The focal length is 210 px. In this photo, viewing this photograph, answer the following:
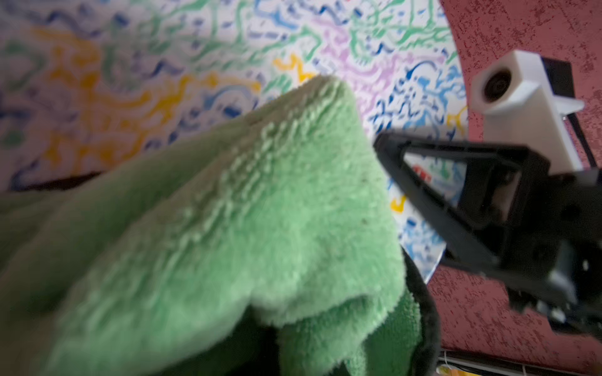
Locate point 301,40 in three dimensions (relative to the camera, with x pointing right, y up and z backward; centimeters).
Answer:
(0.2, 7.5, -11.6)

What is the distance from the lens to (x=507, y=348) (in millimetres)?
516

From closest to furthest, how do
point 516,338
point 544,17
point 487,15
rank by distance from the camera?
point 544,17 < point 487,15 < point 516,338

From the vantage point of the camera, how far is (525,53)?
13.7cm

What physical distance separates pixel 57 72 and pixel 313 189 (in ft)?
0.388

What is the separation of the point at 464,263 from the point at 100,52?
0.197 meters

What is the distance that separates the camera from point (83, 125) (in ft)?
0.295

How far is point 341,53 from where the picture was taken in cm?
11.9

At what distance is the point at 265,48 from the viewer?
112 millimetres

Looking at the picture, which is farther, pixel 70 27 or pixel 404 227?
pixel 404 227

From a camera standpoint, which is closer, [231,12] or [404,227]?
[231,12]

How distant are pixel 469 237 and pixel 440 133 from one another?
60 millimetres

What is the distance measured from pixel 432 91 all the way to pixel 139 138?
0.162 meters

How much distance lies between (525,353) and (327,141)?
2.567 feet

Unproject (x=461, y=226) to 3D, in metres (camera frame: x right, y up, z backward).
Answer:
(0.082, -0.019, -0.107)

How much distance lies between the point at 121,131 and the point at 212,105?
4.0cm

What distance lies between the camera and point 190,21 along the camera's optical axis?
10.1 centimetres

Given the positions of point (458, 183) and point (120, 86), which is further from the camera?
point (458, 183)

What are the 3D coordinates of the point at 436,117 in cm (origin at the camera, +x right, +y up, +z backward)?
(8.5, 4.0, -12.9)

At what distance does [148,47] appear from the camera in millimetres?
97

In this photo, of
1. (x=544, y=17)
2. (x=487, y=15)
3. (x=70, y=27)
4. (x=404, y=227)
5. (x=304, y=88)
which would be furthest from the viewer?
(x=487, y=15)

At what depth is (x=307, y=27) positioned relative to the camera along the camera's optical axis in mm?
116

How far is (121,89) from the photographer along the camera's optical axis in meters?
0.094
